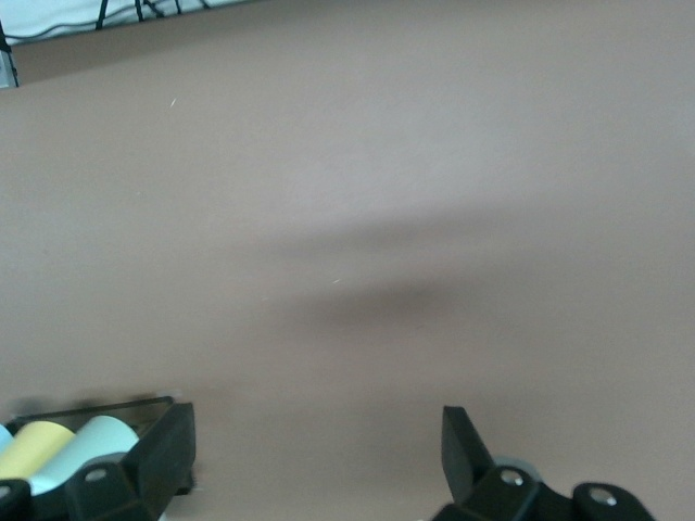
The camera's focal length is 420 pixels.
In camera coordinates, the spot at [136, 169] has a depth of 49 cm.
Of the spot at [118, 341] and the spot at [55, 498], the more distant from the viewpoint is the spot at [118, 341].
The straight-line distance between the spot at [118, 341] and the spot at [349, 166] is 36 cm.
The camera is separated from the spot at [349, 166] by 47 cm.
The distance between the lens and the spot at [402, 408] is 51 cm.
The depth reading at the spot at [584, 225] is 46 cm.
